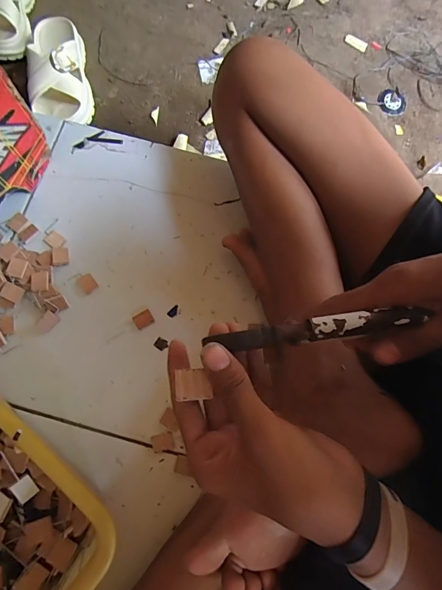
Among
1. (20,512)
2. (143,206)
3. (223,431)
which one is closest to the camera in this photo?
(223,431)

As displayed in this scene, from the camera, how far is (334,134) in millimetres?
398

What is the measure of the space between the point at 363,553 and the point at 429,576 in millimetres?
52

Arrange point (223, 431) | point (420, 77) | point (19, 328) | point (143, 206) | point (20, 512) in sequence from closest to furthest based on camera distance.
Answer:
point (223, 431) < point (20, 512) < point (19, 328) < point (143, 206) < point (420, 77)

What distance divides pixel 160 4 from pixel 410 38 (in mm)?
529

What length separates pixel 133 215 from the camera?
51.7 cm

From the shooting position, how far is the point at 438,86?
0.688 m

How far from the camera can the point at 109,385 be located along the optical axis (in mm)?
455

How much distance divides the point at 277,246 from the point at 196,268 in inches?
5.34

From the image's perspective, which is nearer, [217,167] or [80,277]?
[80,277]

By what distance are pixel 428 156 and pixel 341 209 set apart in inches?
15.21

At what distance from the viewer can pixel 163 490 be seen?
0.427m

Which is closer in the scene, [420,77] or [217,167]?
[217,167]

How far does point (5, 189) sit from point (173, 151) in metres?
0.227

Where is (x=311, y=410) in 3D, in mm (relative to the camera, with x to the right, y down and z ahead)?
(85, 109, 348)

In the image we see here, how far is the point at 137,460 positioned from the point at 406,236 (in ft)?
1.270

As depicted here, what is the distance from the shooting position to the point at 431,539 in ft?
0.773

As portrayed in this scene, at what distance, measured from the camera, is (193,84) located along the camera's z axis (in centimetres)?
71.3

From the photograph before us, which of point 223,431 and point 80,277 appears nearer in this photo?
point 223,431

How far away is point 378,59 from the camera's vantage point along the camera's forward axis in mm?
706

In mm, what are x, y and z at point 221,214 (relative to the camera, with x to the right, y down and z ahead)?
(0, -112, 514)

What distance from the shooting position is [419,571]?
0.713 ft

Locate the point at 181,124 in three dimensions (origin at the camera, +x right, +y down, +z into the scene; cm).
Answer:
(-7.4, -31.4, 68.5)
